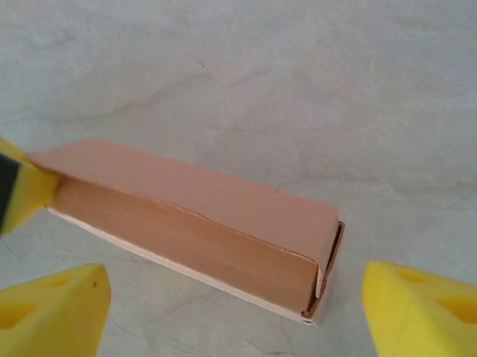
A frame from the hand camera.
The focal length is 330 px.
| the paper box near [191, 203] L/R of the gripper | left |
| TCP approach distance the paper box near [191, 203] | 4.9 cm |
